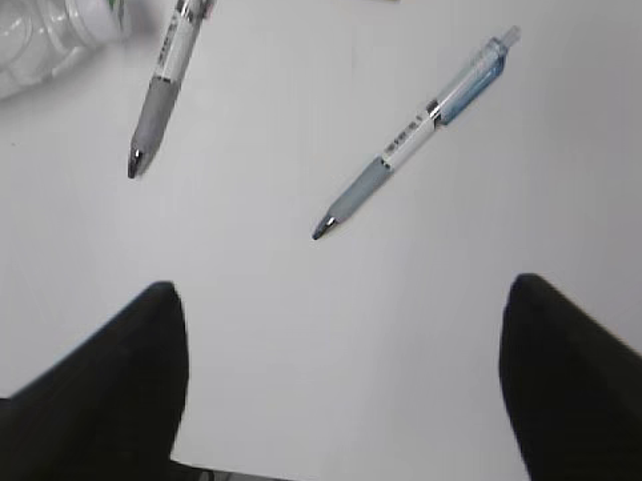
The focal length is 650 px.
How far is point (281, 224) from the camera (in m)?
0.340
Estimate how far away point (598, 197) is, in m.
0.337
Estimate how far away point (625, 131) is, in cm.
33.1
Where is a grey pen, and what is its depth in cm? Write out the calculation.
Location: (486, 64)
Edge pixels: (316, 238), (520, 31)
Apparent size = √((520 - 316)² + (238 - 31)²) = 291 px
True size ≈ 14.4 cm
Distance = focal length × true size / apparent size = 650 × 14.4 / 291 = 32.2 cm
